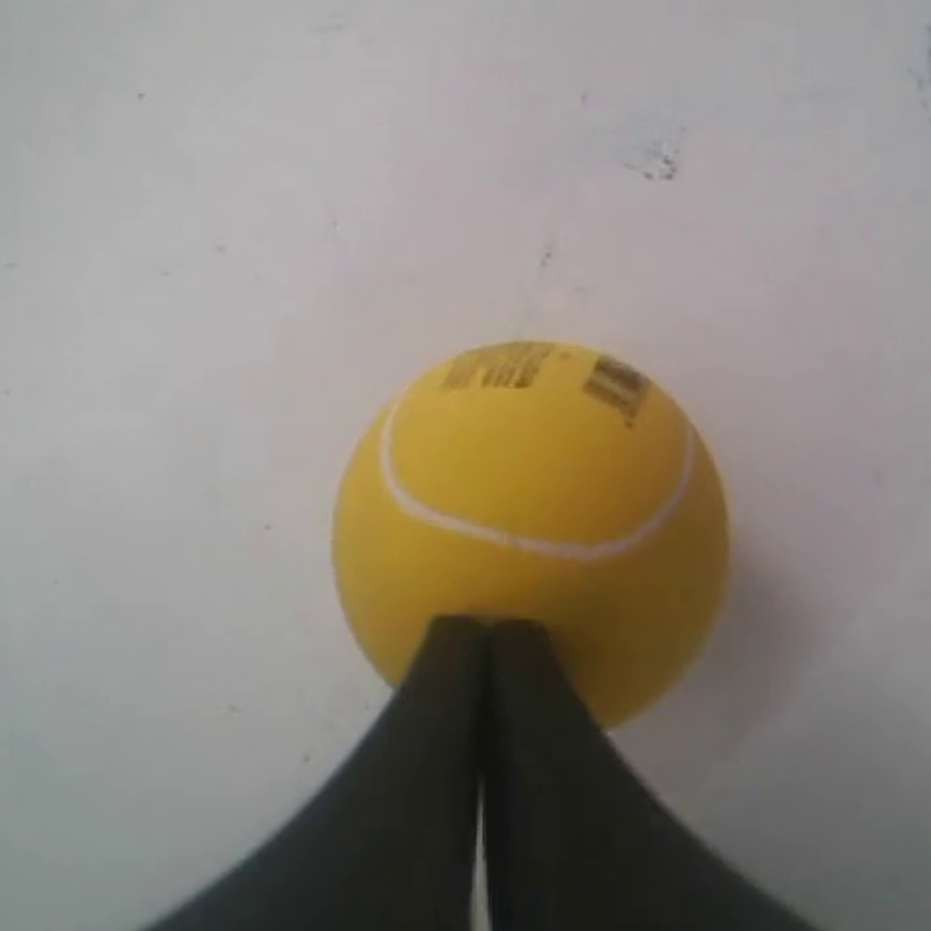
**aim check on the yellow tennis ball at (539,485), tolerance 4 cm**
Yes

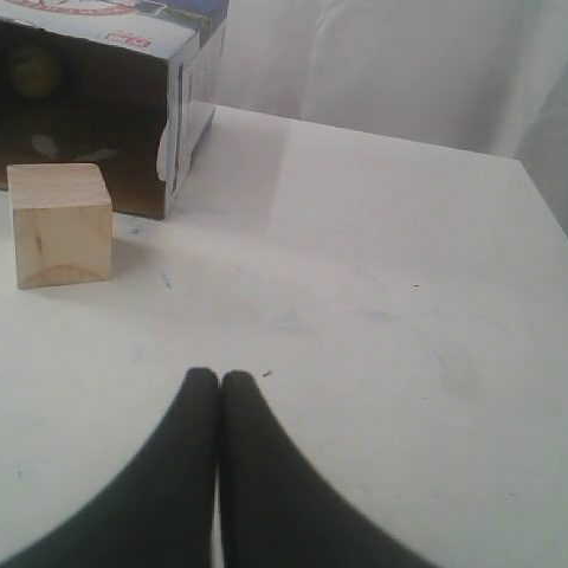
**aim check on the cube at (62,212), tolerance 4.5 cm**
No

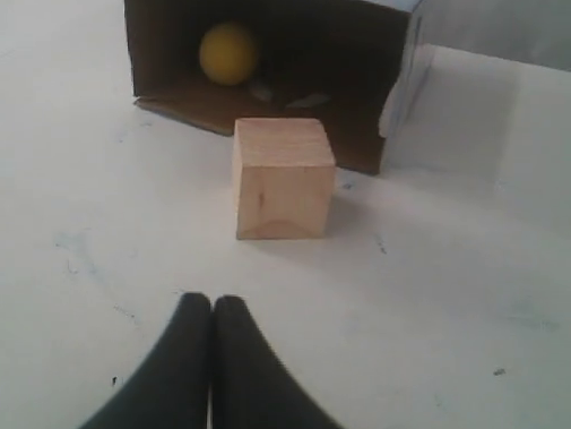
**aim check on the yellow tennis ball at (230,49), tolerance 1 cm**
No

